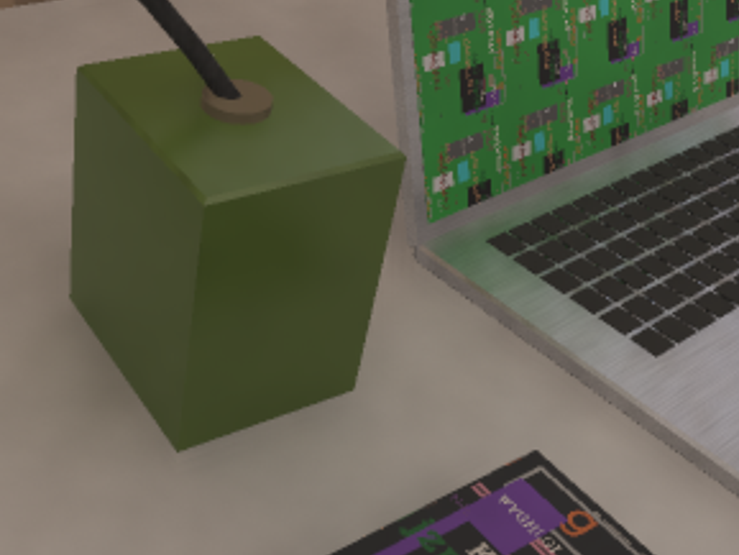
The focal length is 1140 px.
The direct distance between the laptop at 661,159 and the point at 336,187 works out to 36.0 centimeters.
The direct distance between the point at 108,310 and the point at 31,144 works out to 19.3 centimeters.
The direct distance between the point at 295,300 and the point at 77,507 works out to 12.2 centimeters.
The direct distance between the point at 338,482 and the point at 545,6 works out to 31.4 centimeters.
